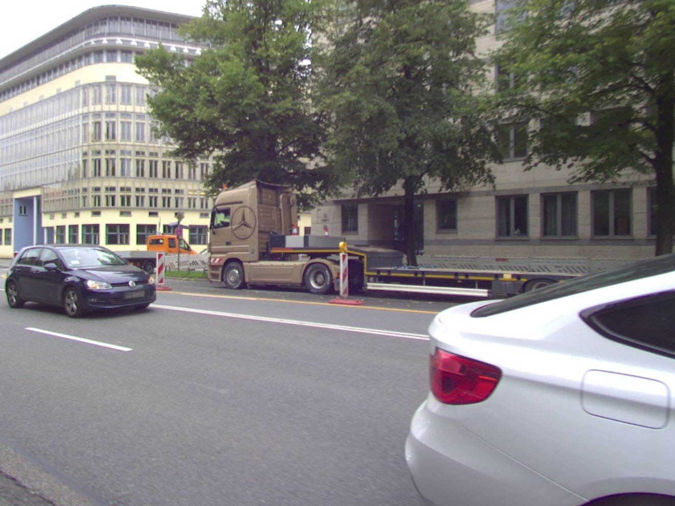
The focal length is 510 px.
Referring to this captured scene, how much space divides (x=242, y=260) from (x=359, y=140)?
566cm

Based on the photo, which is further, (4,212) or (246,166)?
(4,212)

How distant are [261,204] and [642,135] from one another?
13278 millimetres

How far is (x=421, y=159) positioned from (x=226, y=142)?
33.2ft

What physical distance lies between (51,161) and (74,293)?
47.1 metres

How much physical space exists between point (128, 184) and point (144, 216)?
10.9 ft

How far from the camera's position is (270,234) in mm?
18478

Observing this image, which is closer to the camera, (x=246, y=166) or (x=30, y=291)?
(x=30, y=291)

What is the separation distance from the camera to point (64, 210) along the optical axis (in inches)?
1872

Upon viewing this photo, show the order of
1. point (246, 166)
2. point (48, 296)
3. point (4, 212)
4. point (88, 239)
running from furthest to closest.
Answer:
point (4, 212) > point (88, 239) > point (246, 166) > point (48, 296)

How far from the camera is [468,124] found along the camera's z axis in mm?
18037

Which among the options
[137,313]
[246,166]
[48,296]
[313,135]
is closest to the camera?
[48,296]

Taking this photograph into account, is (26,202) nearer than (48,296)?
No

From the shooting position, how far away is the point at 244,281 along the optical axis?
17.5 meters

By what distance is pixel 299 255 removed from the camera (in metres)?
16.4

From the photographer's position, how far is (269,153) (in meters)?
20.8

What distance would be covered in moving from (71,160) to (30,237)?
15.1 meters

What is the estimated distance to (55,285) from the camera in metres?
9.98

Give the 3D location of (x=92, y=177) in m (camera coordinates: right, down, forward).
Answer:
(-23.17, -6.87, 45.34)

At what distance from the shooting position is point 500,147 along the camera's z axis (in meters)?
18.2

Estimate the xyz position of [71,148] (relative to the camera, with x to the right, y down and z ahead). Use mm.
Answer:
(-25990, -9873, 46597)

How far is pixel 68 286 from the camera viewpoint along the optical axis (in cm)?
1004

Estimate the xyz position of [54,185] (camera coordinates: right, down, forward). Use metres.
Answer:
(-28.99, -6.70, 48.61)
